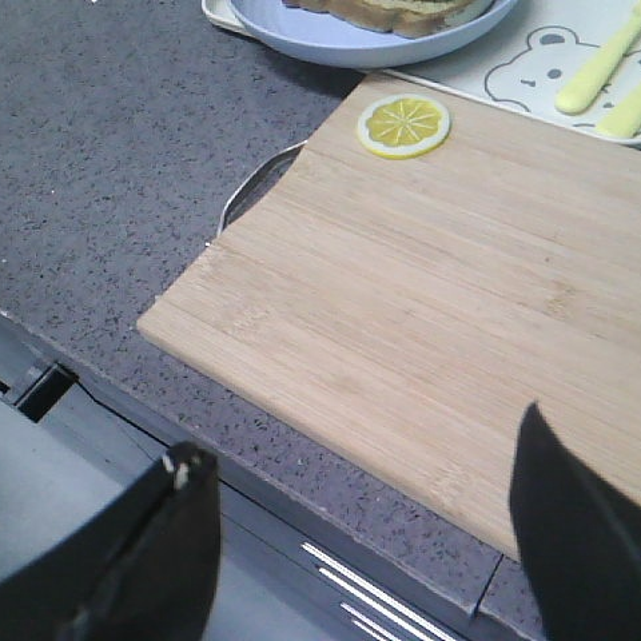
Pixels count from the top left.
- fingertip move to the tray at (513, 70): Right: 109 mm; up: 63 mm; forward: 388 mm
